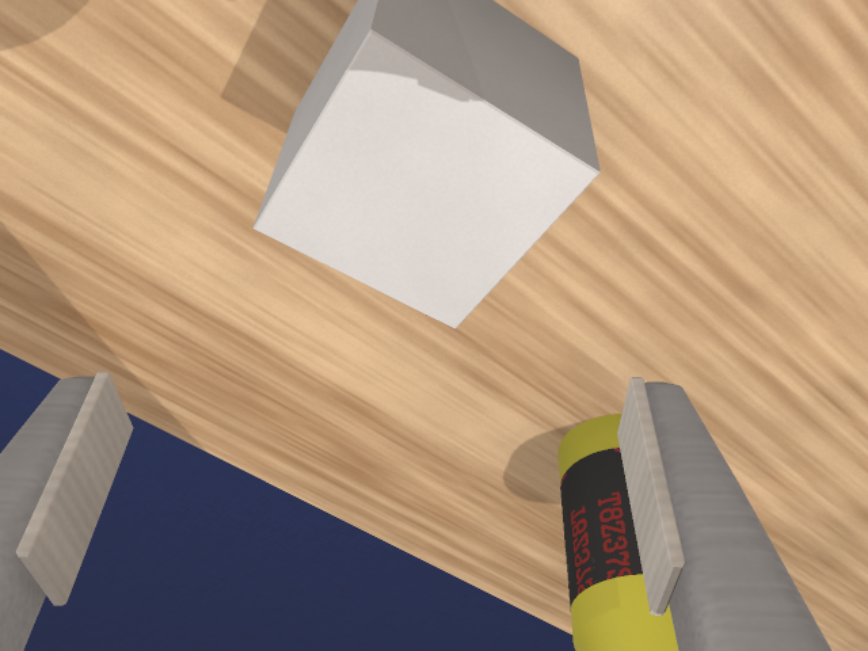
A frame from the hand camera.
1. Relative to the fingertips, is the spot at pixel column 403, row 132 or the spot at pixel column 380, row 415 nearer?
The spot at pixel column 403, row 132.
2. Relative to the fingertips, is the cube or the bottle nearer?
The cube.
3. Along the tool's pointing axis, how far past the tip is the spot at pixel column 638, row 224? Use centimetres.
12.0 centimeters.
4. how far left or right do the fingers have to go to be in line with the spot at pixel column 638, row 224
Use centimetres.
6.3 centimeters right.
